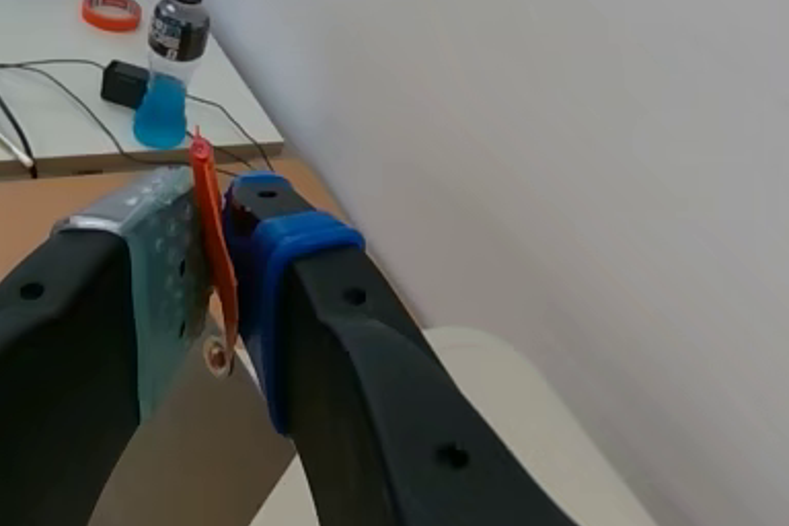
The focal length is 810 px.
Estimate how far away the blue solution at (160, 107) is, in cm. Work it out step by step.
Physical span: about 9.3 cm
Edge pixels: (160, 74), (160, 146)
Span in pixels = 146 - 74 = 72 px
Depth = focal length * physical span / span in pixels = 810 * 9.3 / 72 = 104.6 cm
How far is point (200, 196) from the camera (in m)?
0.124
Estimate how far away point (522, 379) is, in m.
0.589
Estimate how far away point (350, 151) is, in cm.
102.9
